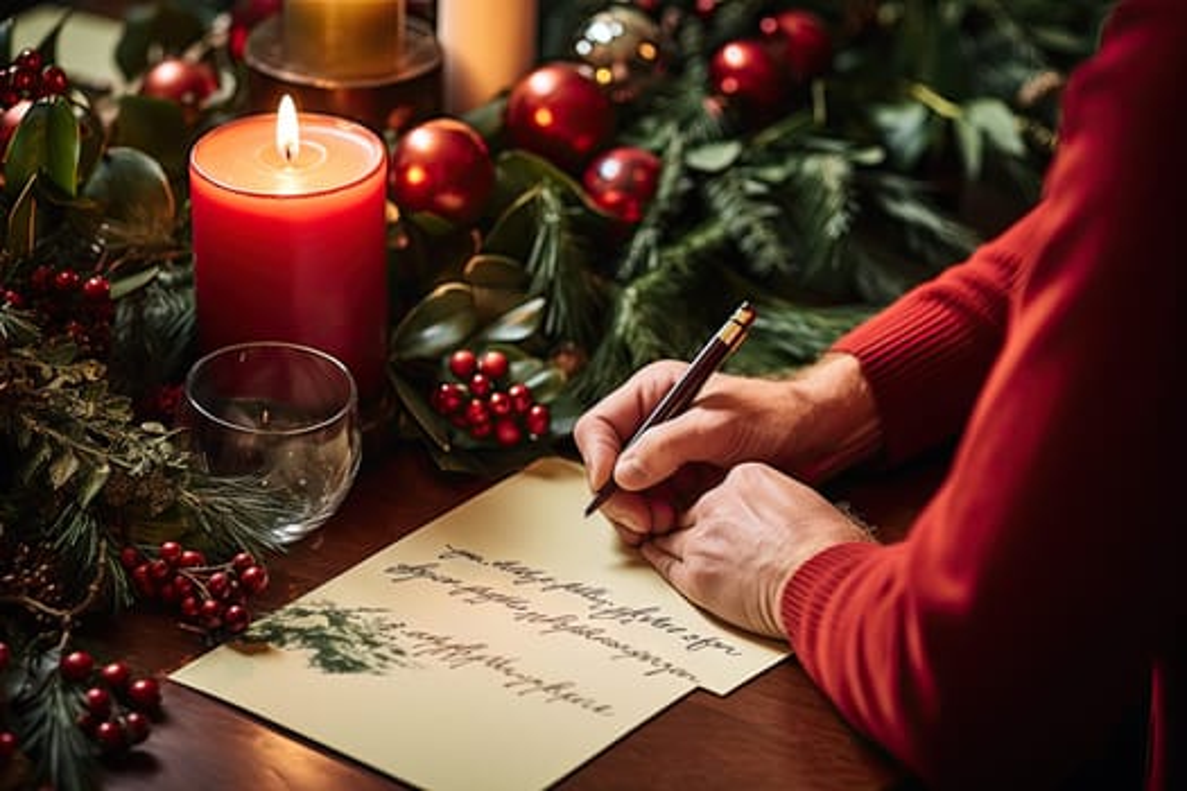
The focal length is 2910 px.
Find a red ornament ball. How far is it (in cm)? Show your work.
Pixel: (559, 116)
Edge pixels: (512, 89), (607, 141)
Size in pixels = √((607 - 512)² + (141 - 89)²) = 108 px
Actual size ≈ 5.5 cm
Distance = focal length × actual size / size in pixels = 2910 × 5.5 / 108 = 148.2 cm
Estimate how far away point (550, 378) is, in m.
1.35
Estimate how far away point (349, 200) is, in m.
1.29
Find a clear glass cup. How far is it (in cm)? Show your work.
Pixel: (276, 426)
Edge pixels: (211, 353), (342, 500)
Size in pixels = √((342 - 211)² + (500 - 353)²) = 197 px
Actual size ≈ 8.5 cm
Distance = focal length × actual size / size in pixels = 2910 × 8.5 / 197 = 125.6 cm
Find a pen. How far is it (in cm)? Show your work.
Pixel: (688, 385)
Edge pixels: (586, 514), (751, 308)
Size in pixels = √((751 - 586)² + (514 - 308)²) = 264 px
Actual size ≈ 11.7 cm
Distance = focal length × actual size / size in pixels = 2910 × 11.7 / 264 = 129.0 cm
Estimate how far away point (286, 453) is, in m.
1.23
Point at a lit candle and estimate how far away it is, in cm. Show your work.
Pixel: (292, 238)
Edge pixels: (258, 116), (360, 398)
Size in pixels = √((360 - 258)² + (398 - 116)²) = 300 px
Actual size ≈ 13.4 cm
Distance = focal length × actual size / size in pixels = 2910 × 13.4 / 300 = 130.0 cm
